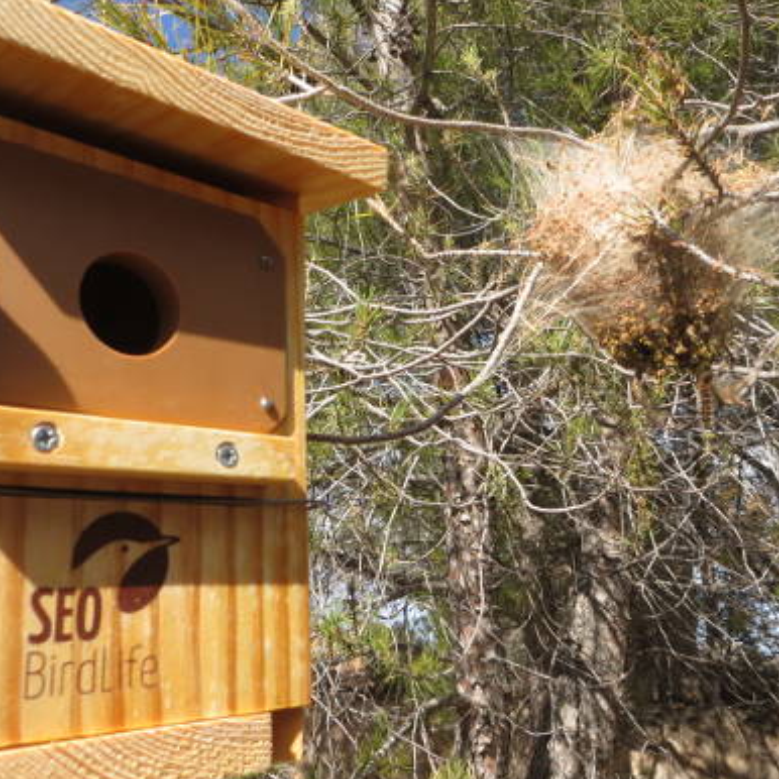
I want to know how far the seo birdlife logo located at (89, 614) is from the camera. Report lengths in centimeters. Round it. Around 54 cm.
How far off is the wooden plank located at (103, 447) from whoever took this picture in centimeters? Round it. Around 54 cm.
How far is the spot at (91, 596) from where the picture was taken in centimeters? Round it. Around 55 cm.
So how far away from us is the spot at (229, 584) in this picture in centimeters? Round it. Around 59 cm.
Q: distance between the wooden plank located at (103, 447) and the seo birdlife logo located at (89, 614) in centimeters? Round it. Around 6 cm.
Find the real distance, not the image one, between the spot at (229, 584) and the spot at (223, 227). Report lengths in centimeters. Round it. Around 14 cm.
